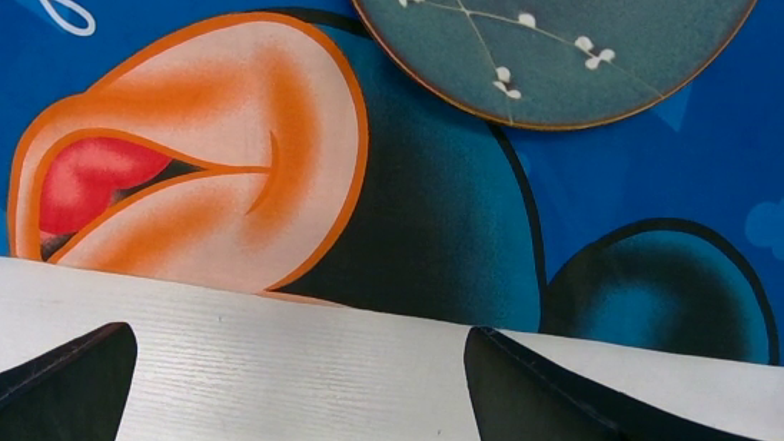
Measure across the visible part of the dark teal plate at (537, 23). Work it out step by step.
True size ≈ 17.6 cm
Opposite edges: (366, 25), (740, 25)
Apparent size = 740 − 366 = 374 px
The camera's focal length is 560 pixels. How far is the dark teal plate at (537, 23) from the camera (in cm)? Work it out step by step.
Distance from the camera = focal length × true size / apparent size = 560 × 17.6 / 374 = 26.4 cm
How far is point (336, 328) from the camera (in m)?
0.29
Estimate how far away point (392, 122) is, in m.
0.28
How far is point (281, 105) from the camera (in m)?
0.28
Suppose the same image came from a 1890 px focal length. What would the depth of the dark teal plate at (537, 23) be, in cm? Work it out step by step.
Distance from the camera = focal length × true size / apparent size = 1890 × 17.6 / 374 = 88.9 cm
